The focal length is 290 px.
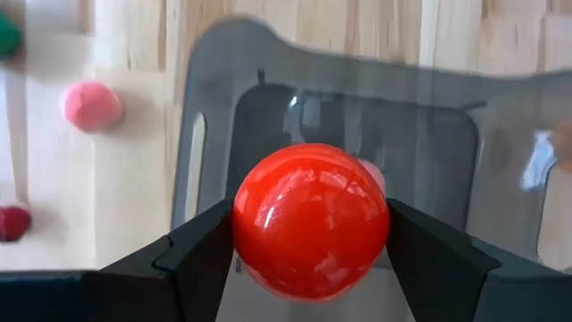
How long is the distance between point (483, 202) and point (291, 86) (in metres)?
0.16

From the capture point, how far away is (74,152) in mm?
196

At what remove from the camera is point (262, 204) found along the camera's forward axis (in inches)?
3.52

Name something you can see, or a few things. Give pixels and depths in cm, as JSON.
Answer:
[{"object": "glossy red toy ball", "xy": [311, 222], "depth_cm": 8.7}]

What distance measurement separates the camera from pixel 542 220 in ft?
0.71

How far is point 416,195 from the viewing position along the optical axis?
0.689 feet

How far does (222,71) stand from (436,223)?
125mm

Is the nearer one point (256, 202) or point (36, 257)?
point (256, 202)

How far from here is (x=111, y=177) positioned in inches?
7.79

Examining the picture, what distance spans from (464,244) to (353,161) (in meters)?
0.04

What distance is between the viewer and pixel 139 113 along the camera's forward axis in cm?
19.7

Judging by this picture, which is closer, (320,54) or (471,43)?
(320,54)

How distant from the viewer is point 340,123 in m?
0.20

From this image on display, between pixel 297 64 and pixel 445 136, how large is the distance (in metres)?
0.12

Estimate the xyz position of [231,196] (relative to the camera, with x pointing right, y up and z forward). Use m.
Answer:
(-0.039, -0.023, 0.202)

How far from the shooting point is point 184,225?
8.0cm

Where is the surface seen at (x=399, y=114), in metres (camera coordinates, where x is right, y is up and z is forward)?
(0.080, 0.035, 0.207)

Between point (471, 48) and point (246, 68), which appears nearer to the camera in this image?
point (246, 68)
